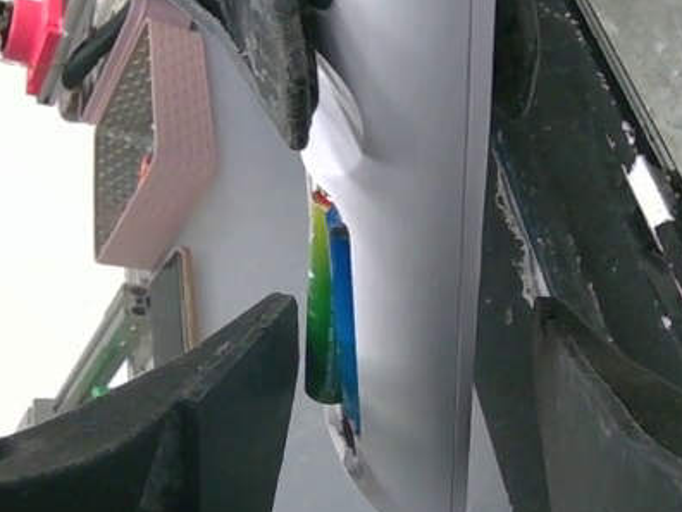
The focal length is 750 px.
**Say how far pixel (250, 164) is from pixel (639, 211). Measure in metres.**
0.360m

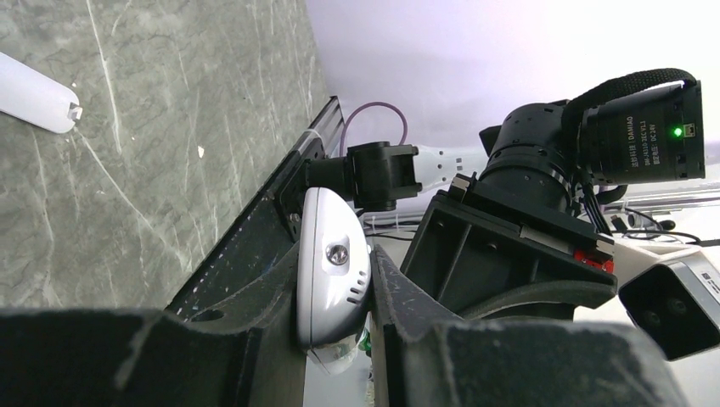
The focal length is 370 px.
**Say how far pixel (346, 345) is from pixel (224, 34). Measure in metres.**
0.360m

